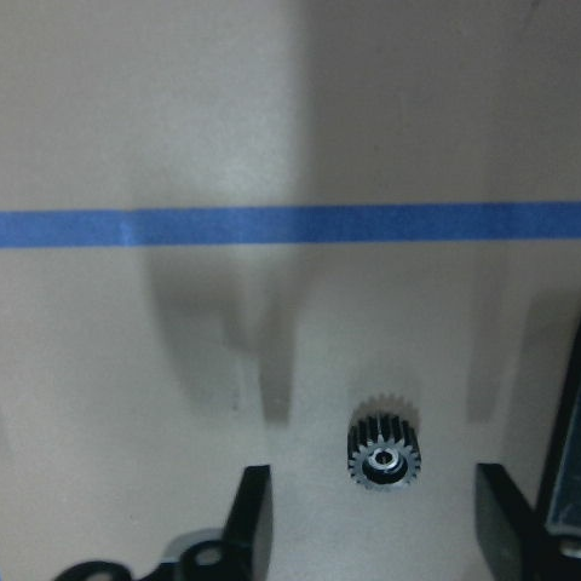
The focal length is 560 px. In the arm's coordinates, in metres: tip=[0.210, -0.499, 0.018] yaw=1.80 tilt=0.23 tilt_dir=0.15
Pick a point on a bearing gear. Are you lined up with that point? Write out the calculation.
Bearing gear: at (383, 450)
Where the gripper would land: (371, 476)
Gap right in the image ≈ 0.004 m
Gap up in the image ≈ 0.007 m
Image right, in the arm's axes = (cos(yaw), sin(yaw)) = (cos(1.80), sin(1.80)) = (-0.227, 0.974)
Image up, in the arm's axes = (-sin(yaw), cos(yaw)) = (-0.974, -0.227)
Move = gap right × image right + gap up × image up = 0.004 × (-0.227, 0.974) + 0.007 × (-0.974, -0.227) = (-0.008, 0.002) m
Goal = tip + move = (0.210, -0.499) + (-0.008, 0.002) = (0.202, -0.497) m
Length of the move = √((-0.008)² + 0.002²) = 0.008 m
Lined up (within 0.02 m)? 0.008 < 0.02, so yes
